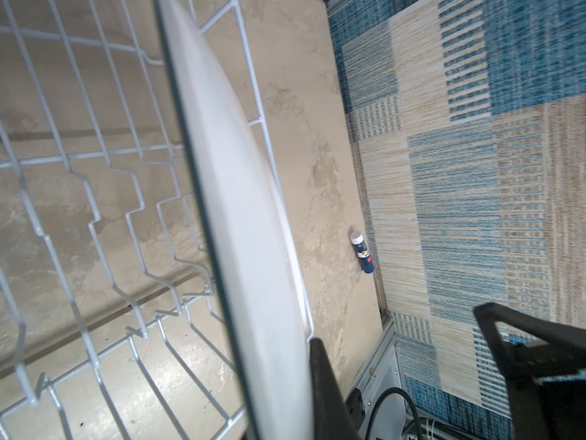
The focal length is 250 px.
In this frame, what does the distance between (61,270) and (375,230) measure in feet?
1.879

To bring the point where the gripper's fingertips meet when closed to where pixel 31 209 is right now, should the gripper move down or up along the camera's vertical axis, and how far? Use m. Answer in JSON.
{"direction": "up", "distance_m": 0.056}

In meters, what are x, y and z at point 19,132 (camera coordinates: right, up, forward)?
(-0.205, 0.062, 0.190)

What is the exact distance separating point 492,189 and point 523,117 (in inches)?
4.60

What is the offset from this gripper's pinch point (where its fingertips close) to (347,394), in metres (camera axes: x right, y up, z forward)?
(0.108, -0.282, 0.410)

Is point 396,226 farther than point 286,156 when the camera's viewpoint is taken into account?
Yes

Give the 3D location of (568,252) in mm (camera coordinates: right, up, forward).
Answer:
(451, -49, 386)

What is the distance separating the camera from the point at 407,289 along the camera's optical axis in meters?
0.610

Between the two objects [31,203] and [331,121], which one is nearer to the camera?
[31,203]

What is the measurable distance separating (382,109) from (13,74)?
53.5 centimetres

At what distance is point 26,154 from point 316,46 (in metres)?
0.437

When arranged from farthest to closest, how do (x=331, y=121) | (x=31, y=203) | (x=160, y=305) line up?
(x=331, y=121) → (x=160, y=305) → (x=31, y=203)

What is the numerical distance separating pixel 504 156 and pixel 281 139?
0.382m

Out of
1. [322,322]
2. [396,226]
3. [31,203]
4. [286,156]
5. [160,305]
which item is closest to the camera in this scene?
[31,203]

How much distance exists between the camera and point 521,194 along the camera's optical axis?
40.5cm

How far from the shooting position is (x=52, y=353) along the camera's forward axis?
0.668 ft

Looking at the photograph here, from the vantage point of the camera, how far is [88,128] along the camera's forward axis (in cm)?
21.7

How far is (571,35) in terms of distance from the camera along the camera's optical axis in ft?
1.044

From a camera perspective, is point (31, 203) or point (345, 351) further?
point (345, 351)

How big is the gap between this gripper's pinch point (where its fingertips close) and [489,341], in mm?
164

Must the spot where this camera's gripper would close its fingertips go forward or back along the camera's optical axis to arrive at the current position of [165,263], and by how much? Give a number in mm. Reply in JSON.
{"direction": "forward", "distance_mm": 165}

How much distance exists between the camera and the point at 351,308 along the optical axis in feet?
1.699

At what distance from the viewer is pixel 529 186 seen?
0.395 meters

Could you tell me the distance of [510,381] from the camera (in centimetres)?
18.6

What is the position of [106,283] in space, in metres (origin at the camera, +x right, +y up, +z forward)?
(-0.166, -0.052, 0.227)

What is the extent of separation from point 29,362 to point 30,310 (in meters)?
0.036

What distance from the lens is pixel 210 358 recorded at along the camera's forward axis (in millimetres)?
296
